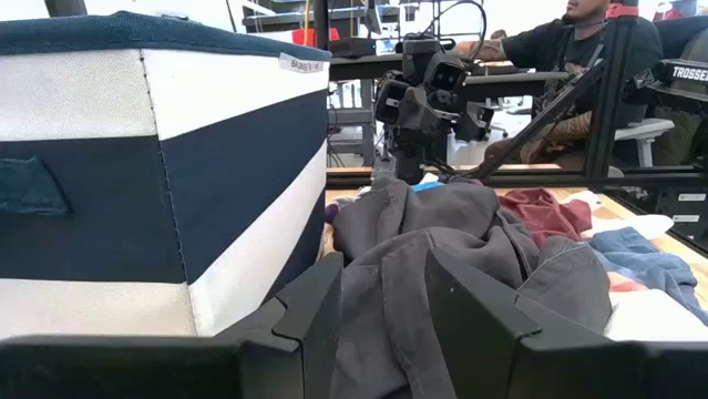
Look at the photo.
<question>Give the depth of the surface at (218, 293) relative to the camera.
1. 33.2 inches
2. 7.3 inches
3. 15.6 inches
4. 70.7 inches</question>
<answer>2</answer>
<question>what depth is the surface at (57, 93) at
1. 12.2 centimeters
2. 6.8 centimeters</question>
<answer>1</answer>
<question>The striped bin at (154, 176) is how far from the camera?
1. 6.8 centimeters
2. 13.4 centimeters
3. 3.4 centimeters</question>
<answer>2</answer>
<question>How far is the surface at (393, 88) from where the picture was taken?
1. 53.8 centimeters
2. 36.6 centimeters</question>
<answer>1</answer>
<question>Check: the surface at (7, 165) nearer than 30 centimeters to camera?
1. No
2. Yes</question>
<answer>2</answer>
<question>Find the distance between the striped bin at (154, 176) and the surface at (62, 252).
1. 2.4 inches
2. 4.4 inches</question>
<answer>1</answer>
